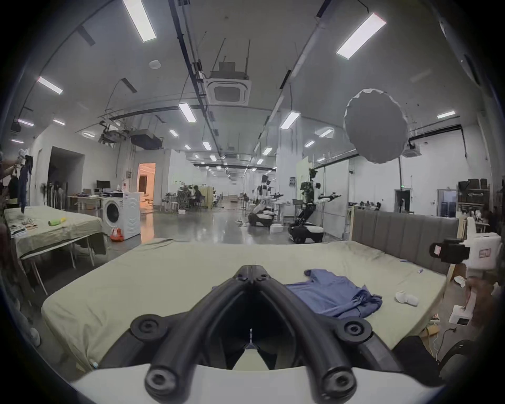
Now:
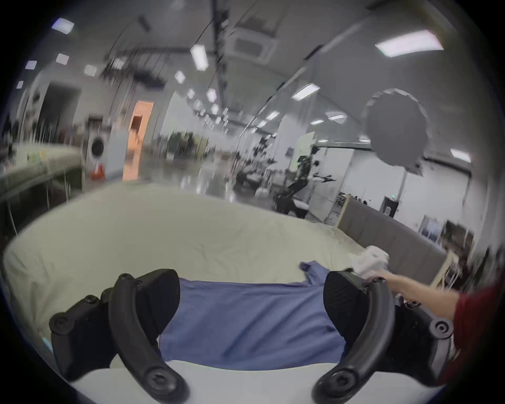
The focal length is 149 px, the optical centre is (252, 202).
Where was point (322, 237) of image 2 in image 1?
[335, 253]
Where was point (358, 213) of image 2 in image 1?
[366, 220]
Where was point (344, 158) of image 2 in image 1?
[343, 170]
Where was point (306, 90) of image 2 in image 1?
[290, 118]
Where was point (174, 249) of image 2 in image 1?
[206, 289]
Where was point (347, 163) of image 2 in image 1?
[347, 174]
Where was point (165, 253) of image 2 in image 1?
[199, 293]
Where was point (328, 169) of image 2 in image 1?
[331, 186]
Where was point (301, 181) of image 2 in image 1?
[309, 207]
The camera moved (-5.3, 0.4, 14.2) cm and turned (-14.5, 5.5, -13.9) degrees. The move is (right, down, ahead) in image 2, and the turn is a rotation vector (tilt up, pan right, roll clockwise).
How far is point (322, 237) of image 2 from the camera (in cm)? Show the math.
Match in image 1: (335, 253)
Lens distortion: too large to triangulate
Depth ≈ 103.7 cm
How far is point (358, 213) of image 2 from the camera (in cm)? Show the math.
Match in image 1: (366, 220)
Lens distortion: too large to triangulate
Depth ≈ 116.0 cm
